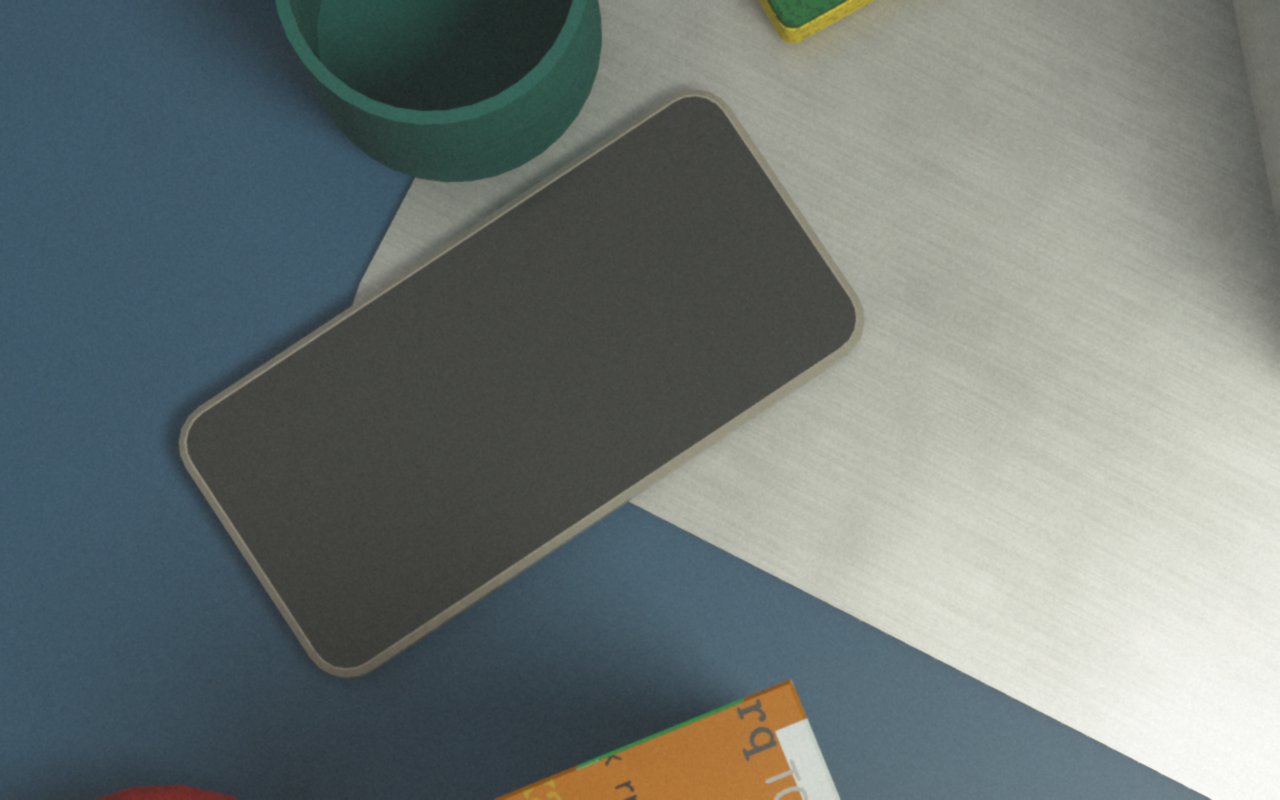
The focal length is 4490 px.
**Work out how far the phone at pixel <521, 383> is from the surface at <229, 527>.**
Roughly 7.6 cm.

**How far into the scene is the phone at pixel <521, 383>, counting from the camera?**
Roughly 105.3 cm.

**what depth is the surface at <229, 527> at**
Roughly 105.1 cm.

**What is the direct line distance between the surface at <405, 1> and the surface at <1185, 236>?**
Roughly 19.3 cm.

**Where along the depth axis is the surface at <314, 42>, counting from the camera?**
Roughly 105.8 cm.

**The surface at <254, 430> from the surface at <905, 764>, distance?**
Roughly 17.1 cm.

